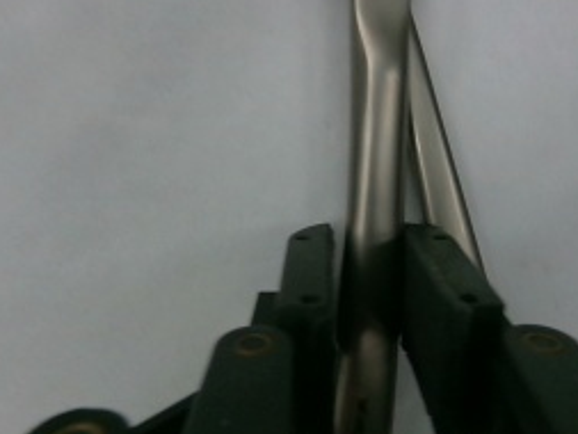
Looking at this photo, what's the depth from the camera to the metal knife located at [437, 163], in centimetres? 9.1
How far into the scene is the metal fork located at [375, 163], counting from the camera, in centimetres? 8.8
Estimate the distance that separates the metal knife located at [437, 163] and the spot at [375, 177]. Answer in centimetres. 1.3
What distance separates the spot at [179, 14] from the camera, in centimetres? 10.9
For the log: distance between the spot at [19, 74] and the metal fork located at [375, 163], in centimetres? 8.1
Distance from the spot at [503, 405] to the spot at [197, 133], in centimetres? 8.0
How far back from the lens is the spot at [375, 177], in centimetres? 8.8
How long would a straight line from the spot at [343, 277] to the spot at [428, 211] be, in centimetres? 2.0
